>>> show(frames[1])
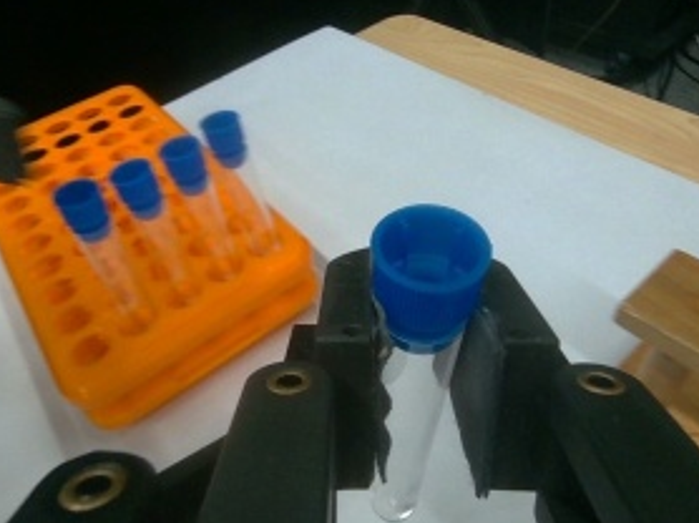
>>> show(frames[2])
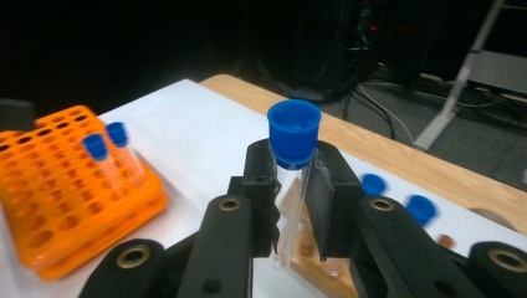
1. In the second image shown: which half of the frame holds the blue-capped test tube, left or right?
Left
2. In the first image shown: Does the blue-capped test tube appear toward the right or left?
Left
